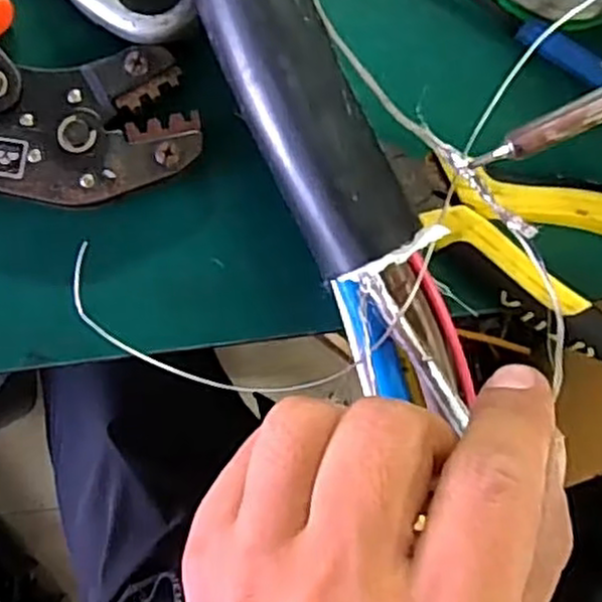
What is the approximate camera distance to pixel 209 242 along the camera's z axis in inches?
9.58

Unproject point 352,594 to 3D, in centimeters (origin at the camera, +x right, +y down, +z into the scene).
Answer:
(0.9, 5.9, 15.6)

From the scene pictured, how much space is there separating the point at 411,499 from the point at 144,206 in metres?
0.128

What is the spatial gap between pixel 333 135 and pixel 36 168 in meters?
0.094

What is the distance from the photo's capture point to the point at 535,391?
7.47 inches

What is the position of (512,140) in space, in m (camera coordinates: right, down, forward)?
(0.053, -0.042, 0.195)

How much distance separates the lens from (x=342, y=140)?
201mm

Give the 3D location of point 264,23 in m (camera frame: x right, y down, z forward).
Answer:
(-0.011, -0.076, 0.198)

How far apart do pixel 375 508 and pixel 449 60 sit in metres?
0.154

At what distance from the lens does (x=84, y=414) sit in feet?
1.719

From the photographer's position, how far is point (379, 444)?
162 mm

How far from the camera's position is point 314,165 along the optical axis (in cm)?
20.2

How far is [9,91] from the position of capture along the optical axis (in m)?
0.224

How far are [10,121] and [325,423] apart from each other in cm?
13.9

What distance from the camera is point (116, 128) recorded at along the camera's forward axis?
22.9 cm

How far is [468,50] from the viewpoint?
0.805ft
